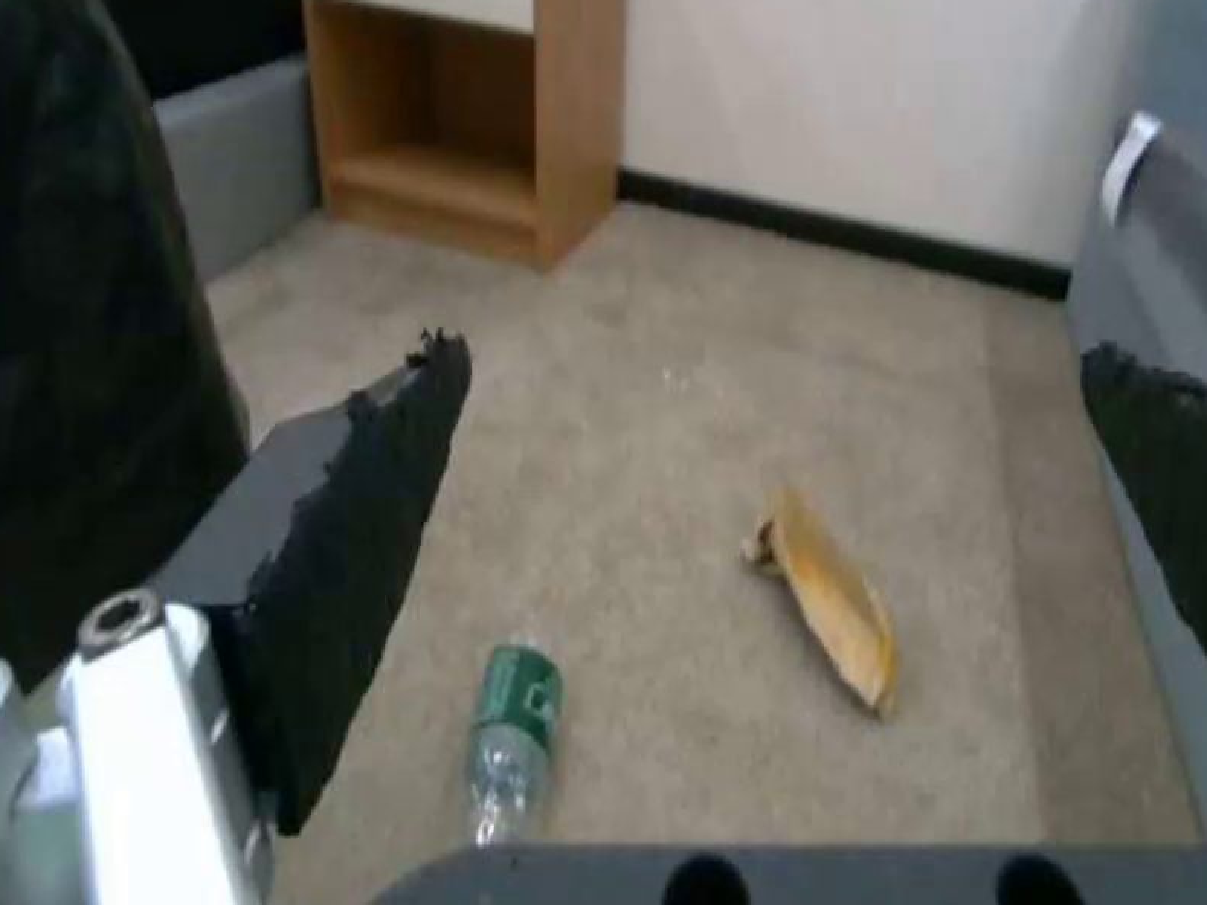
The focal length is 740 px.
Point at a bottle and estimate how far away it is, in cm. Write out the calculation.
Pixel: (518, 708)
Edge pixels: (470, 741), (550, 752)
Size in pixels = √((550 − 470)² + (752 − 741)²) = 81 px
Real size ≈ 5.3 cm
Distance from the camera = focal length × real size ÷ size in pixels = 740 × 5.3 ÷ 81 = 48.4 cm
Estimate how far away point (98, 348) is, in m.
0.266
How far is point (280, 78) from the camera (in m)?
1.120
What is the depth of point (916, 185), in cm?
127.5
